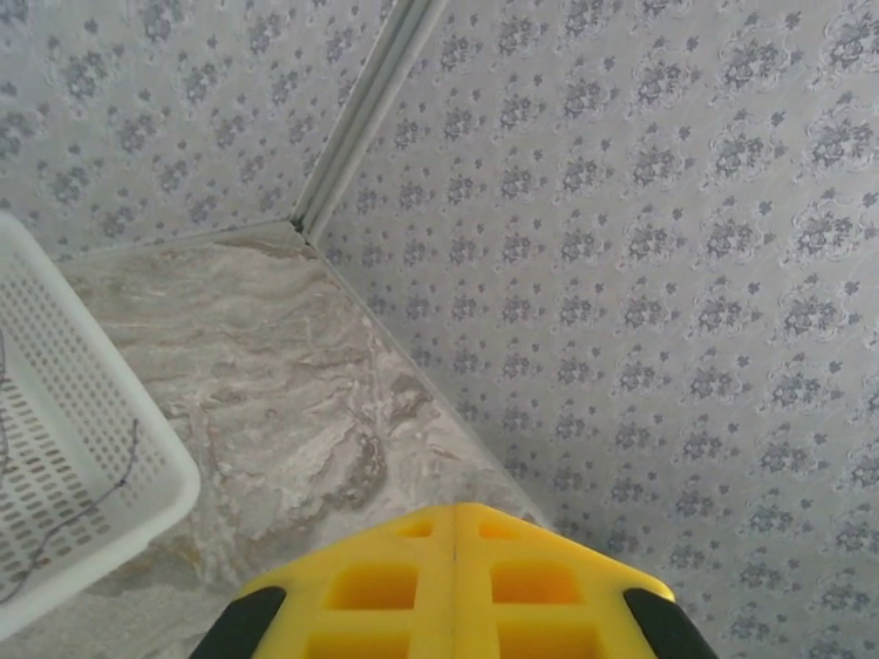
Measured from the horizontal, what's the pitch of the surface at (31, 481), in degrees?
1
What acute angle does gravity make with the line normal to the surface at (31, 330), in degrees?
76
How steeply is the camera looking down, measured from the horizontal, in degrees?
37
